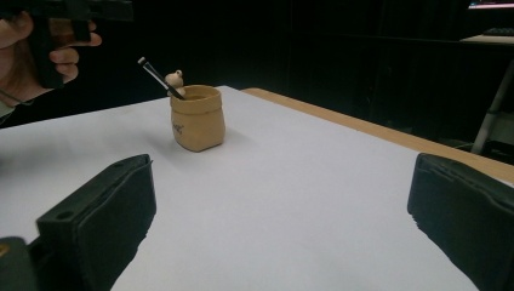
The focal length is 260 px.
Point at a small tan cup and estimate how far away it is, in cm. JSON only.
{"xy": [196, 112], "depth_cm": 35.0}
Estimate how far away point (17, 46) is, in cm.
30.1
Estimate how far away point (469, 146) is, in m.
1.65
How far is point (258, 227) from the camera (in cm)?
24.1
